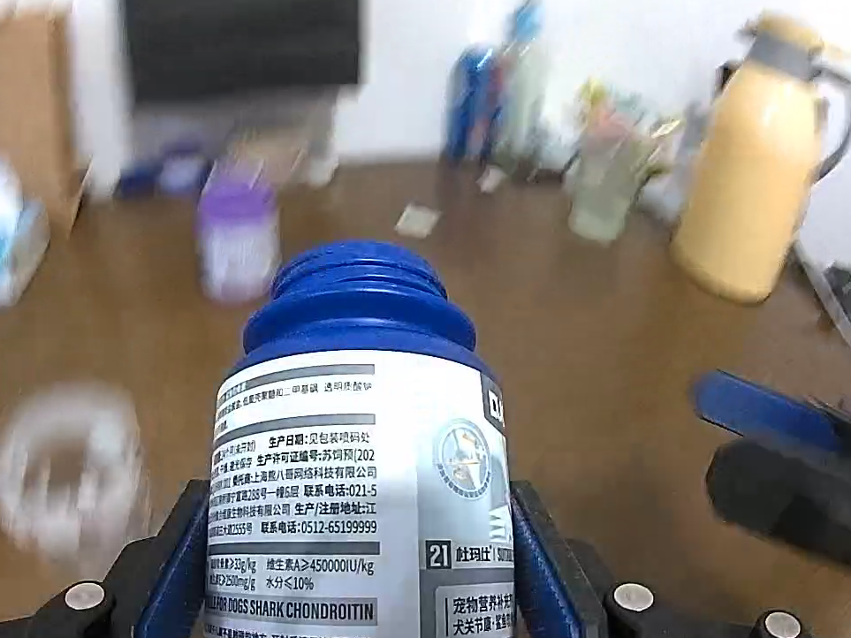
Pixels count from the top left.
Which wording, farther from or closer to, turns 'the purple-lidded jar at column 236, row 224 is ___ the lens than the blue-capped bottle at column 359, row 590' into an incorrect statement? closer to
Cropping away the lower part of the picture bit by bit, which of the purple-lidded jar at column 236, row 224 or the blue-capped bottle at column 359, row 590 is the last to remain? the purple-lidded jar
If this were one lens of a stereo pair, which would show the smaller disparity between left and right images: the blue-capped bottle at column 359, row 590 or the purple-lidded jar at column 236, row 224? the purple-lidded jar
